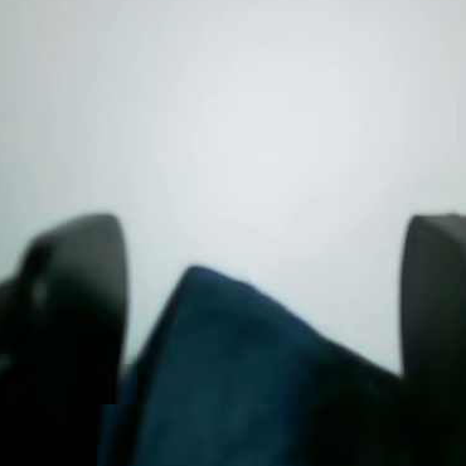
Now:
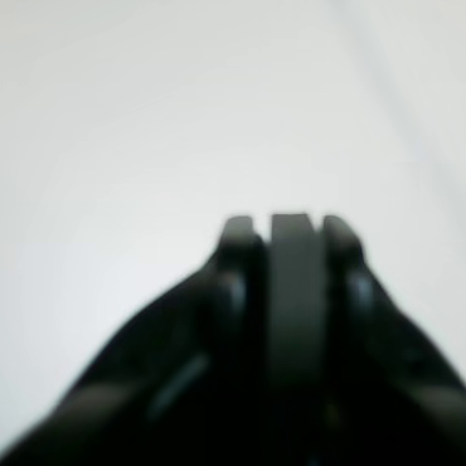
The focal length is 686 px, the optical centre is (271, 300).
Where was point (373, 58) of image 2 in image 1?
out of view
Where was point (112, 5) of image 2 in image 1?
out of view
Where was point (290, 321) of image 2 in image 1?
moved
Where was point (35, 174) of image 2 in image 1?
out of view
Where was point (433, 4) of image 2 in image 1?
out of view
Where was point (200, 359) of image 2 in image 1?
on the gripper
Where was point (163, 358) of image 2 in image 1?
on the gripper
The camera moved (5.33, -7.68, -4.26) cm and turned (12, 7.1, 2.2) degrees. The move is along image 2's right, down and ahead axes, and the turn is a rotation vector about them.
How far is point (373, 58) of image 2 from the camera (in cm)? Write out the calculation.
Match in image 1: out of view, so can't triangulate
Depth by eye ≈ 34.2 cm
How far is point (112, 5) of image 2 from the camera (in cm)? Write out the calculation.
Match in image 1: out of view, so can't triangulate
Depth by eye ≈ 30.7 cm
